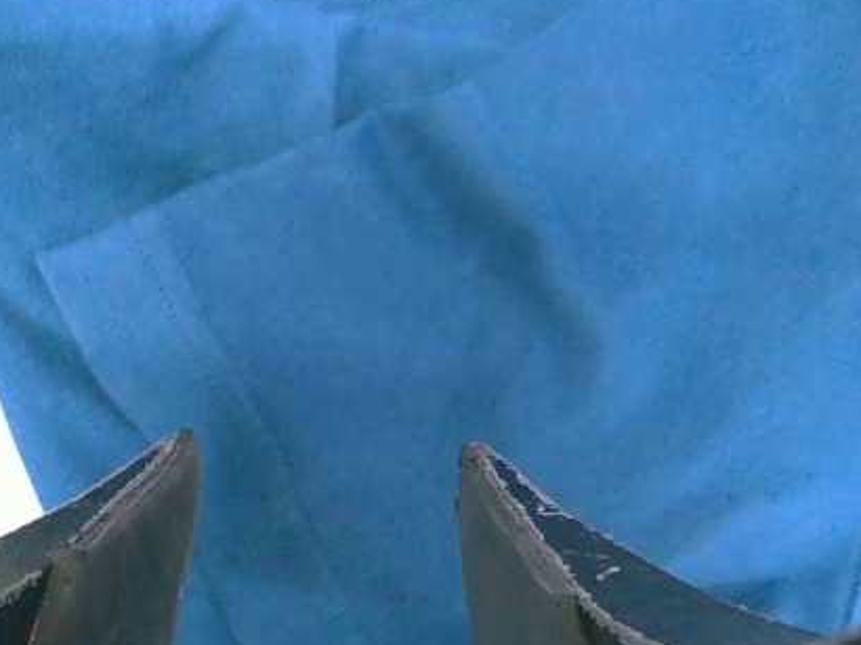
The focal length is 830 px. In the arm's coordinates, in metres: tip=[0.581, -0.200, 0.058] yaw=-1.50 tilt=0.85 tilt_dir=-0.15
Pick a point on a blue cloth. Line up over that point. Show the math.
Blue cloth: pixel (574, 160)
Where the gripper would land: (293, 430)
Error right in the picture ~ 0.065 m
Error up in the picture ~ 0.062 m
Picture right, in the arm's axes = (cos(yaw), sin(yaw)) = (cos(-1.50), sin(-1.50)) = (0.071, -0.997)
Picture up, in the arm's axes = (-sin(yaw), cos(yaw)) = (0.997, 0.071)
Move = error right * picture right + error up * picture up = 0.065 * (0.071, -0.997) + 0.062 * (0.997, 0.071) = (0.066, -0.060) m
New position = tip + move = (0.581, -0.200) + (0.066, -0.060) = (0.647, -0.260) m
Length of the move = sqrt(0.066**2 + (-0.060)**2) = 0.089 m
Lined up before the move (within 0.02 m)? 0.089 >= 0.02, so no
